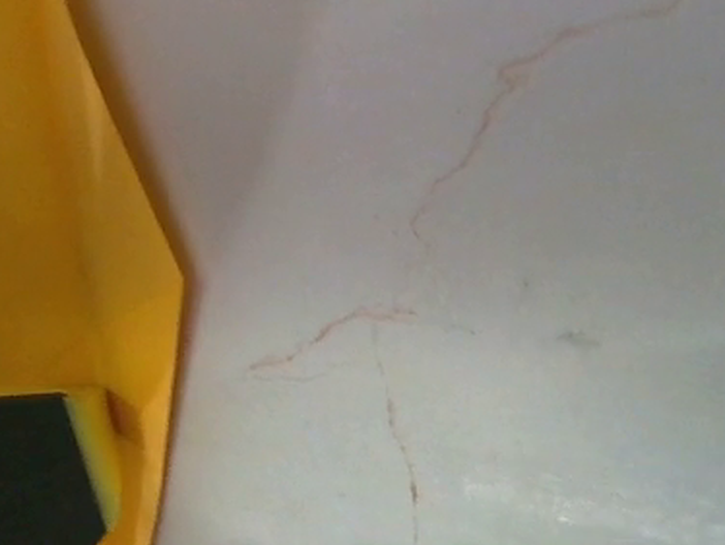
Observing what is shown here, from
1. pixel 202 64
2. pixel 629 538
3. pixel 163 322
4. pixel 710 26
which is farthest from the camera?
pixel 163 322

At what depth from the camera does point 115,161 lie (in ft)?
0.561

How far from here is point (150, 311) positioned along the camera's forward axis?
17.6 cm

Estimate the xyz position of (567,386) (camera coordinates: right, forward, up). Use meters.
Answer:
(0.031, 0.120, -0.018)

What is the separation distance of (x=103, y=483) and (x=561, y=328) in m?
0.112

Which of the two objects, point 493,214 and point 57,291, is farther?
point 57,291

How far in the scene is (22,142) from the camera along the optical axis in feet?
0.582

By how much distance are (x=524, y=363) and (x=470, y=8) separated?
0.177ft

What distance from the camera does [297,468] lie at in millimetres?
161

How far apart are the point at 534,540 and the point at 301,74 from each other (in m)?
0.089

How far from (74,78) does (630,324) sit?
0.131 m

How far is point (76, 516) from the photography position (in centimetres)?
16.4

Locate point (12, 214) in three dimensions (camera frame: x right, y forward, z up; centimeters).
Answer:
(-8.6, 17.9, 1.5)

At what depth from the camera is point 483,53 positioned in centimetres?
11.6

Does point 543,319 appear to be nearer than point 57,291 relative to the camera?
Yes

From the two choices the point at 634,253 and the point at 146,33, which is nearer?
the point at 634,253

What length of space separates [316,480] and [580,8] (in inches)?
3.98

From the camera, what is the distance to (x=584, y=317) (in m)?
0.116

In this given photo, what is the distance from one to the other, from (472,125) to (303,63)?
0.035 meters

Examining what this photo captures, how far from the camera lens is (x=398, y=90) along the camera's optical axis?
126mm

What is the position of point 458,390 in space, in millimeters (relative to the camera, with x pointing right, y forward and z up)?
(16, 132, -20)

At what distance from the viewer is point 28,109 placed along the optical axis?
0.177 metres

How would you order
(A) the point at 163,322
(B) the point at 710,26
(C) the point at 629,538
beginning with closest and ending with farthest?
1. (B) the point at 710,26
2. (C) the point at 629,538
3. (A) the point at 163,322
